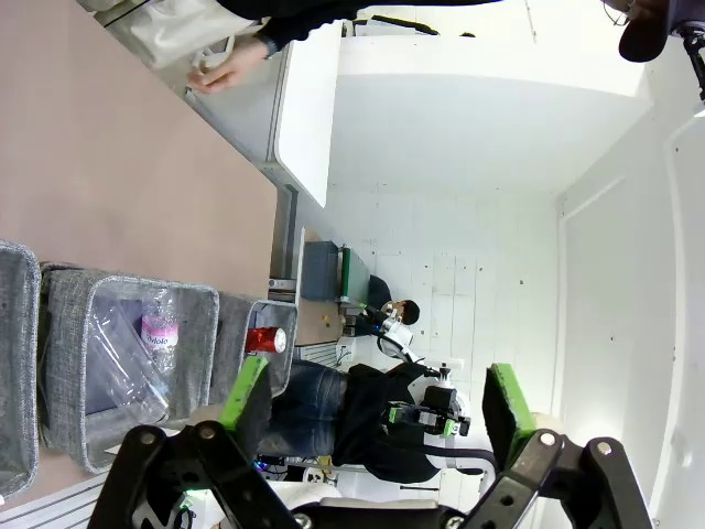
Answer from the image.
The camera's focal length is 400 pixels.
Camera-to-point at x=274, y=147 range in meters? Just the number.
1.08
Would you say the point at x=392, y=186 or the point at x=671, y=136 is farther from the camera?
point at x=392, y=186
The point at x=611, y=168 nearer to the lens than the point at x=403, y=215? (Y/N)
Y
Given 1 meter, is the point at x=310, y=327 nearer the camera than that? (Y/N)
N
